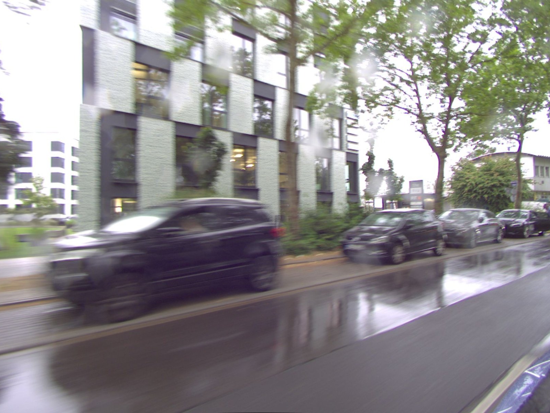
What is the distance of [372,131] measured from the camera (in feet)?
55.0

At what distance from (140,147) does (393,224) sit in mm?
13743

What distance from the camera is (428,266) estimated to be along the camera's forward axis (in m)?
8.90

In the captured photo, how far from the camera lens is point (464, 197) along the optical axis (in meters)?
45.4

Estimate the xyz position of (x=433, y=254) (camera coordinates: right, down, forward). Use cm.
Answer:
(507, 146, 1113)

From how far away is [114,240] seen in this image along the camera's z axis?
4.47 m

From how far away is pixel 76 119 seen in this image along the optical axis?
52.0 feet

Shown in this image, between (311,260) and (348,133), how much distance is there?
22.8 m

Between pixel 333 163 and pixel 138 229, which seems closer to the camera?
pixel 138 229

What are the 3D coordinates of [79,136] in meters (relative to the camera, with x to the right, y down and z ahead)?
(-9.32, -3.20, 15.88)

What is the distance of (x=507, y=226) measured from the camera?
1711cm

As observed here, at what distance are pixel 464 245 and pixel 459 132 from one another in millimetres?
13287

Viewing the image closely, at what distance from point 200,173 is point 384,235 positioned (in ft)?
36.6

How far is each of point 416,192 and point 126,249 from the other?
2966 centimetres

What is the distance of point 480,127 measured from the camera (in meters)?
20.8

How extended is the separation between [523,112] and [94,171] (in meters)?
25.2

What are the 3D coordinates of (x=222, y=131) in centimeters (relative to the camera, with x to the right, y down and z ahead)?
(-331, -454, 2137)

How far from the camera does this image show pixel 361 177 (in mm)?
31383

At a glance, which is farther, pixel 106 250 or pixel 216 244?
pixel 216 244

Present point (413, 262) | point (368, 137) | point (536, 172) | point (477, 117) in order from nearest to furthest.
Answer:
point (413, 262) < point (368, 137) < point (477, 117) < point (536, 172)

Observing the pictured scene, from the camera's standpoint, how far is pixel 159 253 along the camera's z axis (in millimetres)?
4770

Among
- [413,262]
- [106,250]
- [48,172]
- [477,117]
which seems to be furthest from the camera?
[48,172]
